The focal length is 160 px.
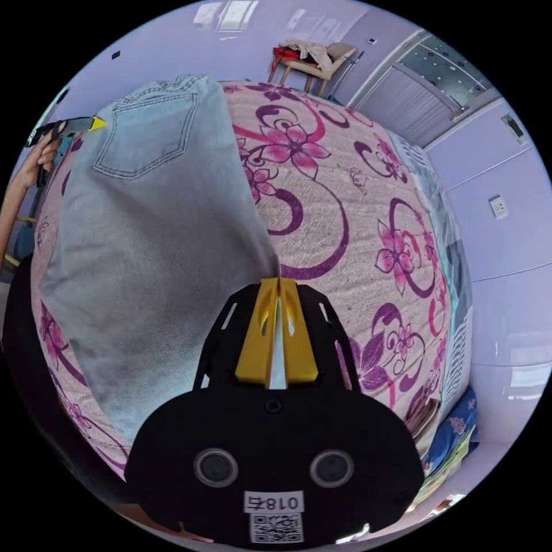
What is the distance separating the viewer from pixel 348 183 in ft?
0.778

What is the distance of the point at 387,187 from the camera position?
27.4cm

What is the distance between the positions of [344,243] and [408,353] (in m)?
0.241

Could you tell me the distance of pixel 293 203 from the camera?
20.2cm

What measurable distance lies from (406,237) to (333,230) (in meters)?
0.196

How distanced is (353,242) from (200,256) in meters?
0.203

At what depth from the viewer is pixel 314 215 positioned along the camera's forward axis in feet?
0.686

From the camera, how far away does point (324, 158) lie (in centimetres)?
23.1

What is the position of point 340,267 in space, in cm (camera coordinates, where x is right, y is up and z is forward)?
(8.4, 2.0, 20.9)

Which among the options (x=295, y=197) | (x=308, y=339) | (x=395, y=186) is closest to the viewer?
(x=308, y=339)

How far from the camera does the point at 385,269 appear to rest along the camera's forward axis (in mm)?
232

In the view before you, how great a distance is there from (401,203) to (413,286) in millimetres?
190

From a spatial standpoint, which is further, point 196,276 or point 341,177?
point 341,177

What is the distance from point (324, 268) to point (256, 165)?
0.172 meters

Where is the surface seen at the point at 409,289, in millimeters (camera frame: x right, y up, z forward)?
(246, -14, 246)

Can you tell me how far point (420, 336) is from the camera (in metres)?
0.244

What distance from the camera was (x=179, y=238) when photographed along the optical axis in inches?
5.60

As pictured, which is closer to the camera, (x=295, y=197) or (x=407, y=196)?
(x=295, y=197)

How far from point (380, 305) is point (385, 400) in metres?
0.177

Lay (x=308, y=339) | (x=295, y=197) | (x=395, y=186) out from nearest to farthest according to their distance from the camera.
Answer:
(x=308, y=339), (x=295, y=197), (x=395, y=186)

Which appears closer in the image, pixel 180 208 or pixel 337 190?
pixel 180 208

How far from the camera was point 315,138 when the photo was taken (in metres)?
0.235

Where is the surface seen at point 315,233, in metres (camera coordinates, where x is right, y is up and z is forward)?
(0.050, 0.064, 0.206)
